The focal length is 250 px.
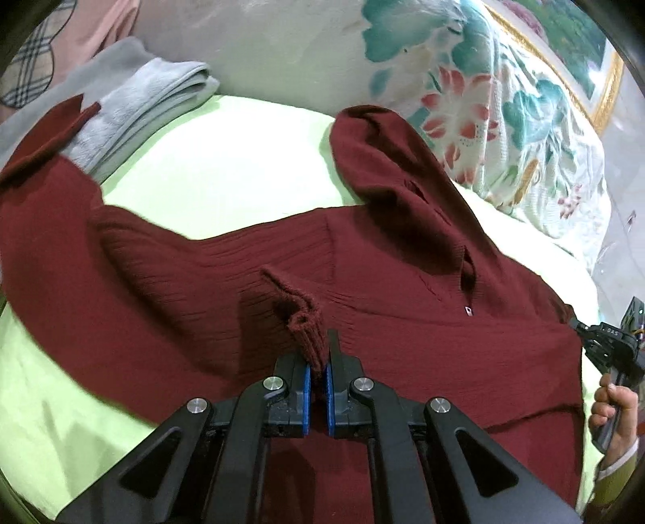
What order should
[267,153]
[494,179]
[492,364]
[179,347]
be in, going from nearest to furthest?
[179,347], [492,364], [267,153], [494,179]

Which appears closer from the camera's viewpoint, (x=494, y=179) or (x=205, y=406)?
(x=205, y=406)

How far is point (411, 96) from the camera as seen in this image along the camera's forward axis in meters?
0.30

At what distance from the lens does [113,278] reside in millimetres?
126

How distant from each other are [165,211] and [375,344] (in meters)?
0.20

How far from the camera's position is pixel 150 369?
111 mm

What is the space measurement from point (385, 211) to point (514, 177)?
0.39m

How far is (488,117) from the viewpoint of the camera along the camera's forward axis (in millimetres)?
294

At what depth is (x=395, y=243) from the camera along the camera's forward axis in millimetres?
237

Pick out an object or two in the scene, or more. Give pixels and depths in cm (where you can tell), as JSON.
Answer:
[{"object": "floral pillow", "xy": [503, 100]}, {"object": "green bedsheet", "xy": [226, 161], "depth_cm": 23.5}, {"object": "grey folded garment", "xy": [141, 105], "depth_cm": 18.1}, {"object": "maroon sweater", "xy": [403, 322], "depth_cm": 19.3}]

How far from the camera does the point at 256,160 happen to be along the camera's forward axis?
24.8 centimetres

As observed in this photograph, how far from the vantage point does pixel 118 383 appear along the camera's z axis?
0.10 m

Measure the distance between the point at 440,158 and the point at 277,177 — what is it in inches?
12.41

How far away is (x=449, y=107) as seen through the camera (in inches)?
11.88

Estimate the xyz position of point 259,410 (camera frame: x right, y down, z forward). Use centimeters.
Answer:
(-1.7, 4.0, 6.3)

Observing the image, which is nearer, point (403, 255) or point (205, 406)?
point (205, 406)

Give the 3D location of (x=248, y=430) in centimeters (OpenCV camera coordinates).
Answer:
(-1.8, 4.2, 5.4)

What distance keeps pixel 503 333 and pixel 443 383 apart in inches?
5.00
